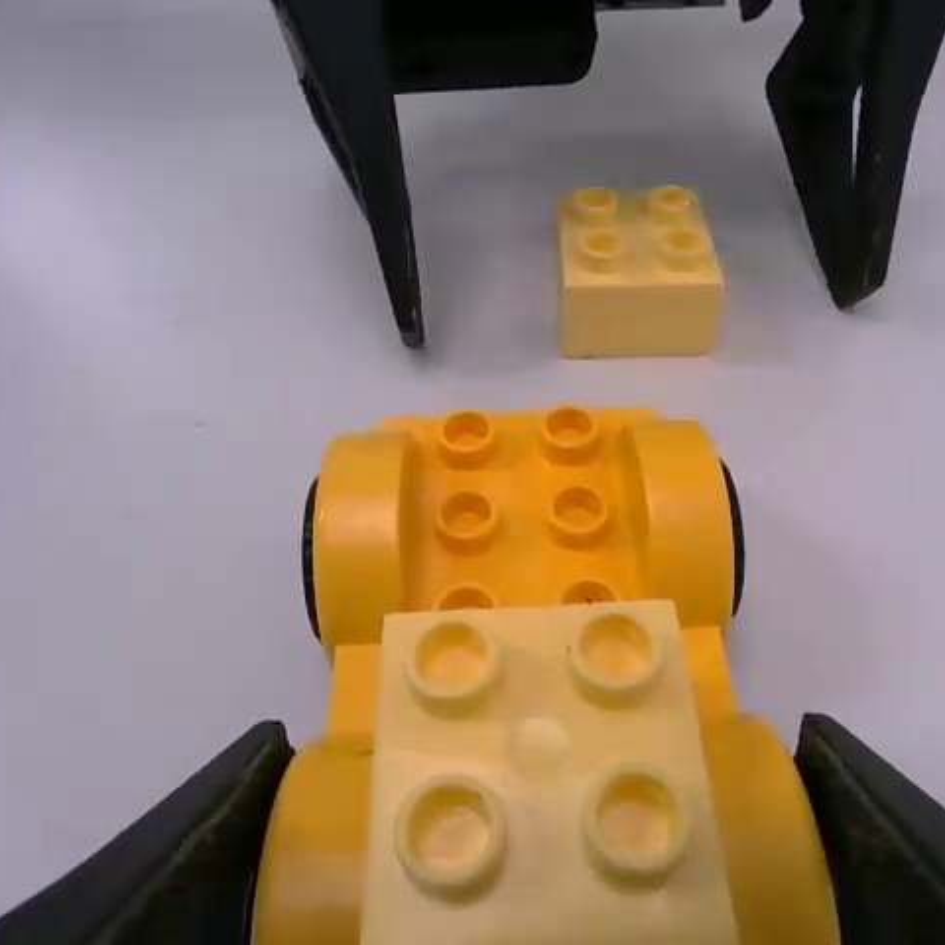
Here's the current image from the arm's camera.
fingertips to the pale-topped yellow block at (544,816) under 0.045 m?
Yes

